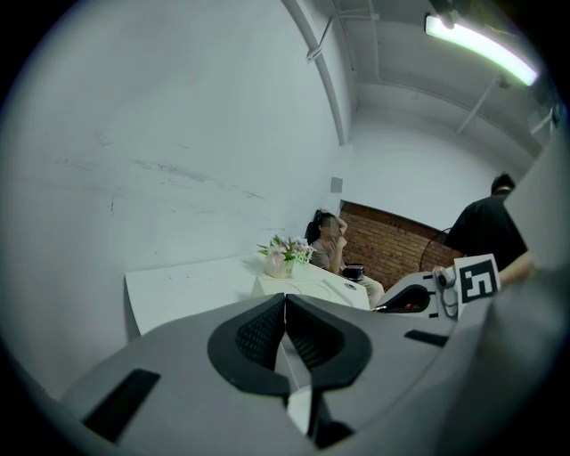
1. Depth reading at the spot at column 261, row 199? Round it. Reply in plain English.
I'd estimate 64cm.
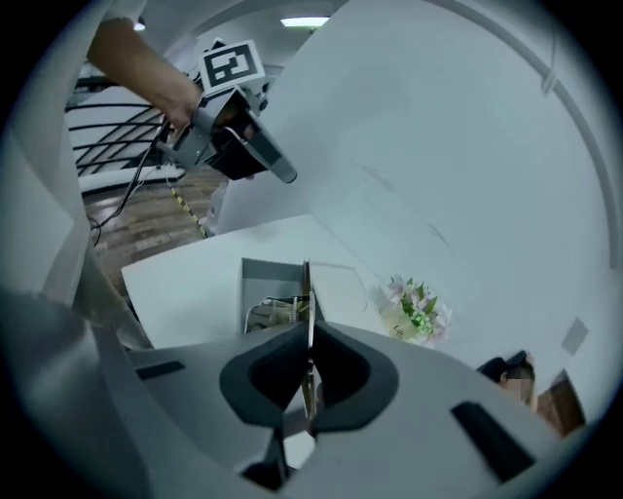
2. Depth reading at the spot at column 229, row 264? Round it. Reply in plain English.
I'd estimate 26cm.
